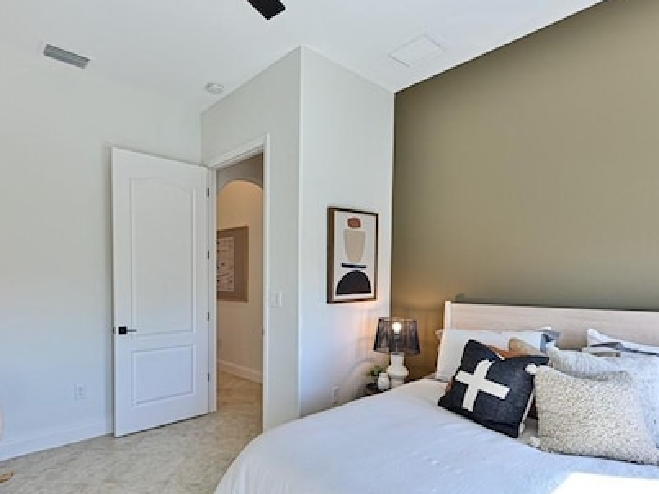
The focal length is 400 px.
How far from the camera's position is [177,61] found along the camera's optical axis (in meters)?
2.85

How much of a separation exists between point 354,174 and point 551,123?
125cm

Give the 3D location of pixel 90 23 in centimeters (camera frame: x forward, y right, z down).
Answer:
(238, -148, -137)

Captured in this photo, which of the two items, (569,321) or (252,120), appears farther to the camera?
(252,120)

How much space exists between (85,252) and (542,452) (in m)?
3.03

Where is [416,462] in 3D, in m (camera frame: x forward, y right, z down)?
(1.43, 0.29, 0.77)

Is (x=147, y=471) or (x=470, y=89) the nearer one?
(x=147, y=471)

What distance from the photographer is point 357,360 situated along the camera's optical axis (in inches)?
123

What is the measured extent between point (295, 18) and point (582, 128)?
183 centimetres

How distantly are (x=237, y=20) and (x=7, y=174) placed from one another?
6.06 ft

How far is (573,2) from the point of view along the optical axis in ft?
8.64

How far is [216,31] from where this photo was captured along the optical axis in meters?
2.56

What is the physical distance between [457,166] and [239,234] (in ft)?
9.20

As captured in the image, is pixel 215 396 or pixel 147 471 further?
pixel 215 396

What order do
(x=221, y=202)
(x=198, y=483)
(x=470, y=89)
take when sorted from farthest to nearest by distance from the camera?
(x=221, y=202) > (x=470, y=89) > (x=198, y=483)

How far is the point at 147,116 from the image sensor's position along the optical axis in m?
3.25

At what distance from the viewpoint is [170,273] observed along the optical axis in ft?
10.5

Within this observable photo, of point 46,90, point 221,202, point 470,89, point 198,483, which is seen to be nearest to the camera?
point 198,483

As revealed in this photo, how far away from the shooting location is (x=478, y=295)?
3090 millimetres

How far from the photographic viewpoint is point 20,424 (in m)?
2.40

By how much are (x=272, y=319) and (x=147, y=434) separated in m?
1.39

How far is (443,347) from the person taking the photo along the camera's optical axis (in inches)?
106

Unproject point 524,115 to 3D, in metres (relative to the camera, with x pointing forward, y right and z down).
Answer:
(2.98, 1.23, -0.84)
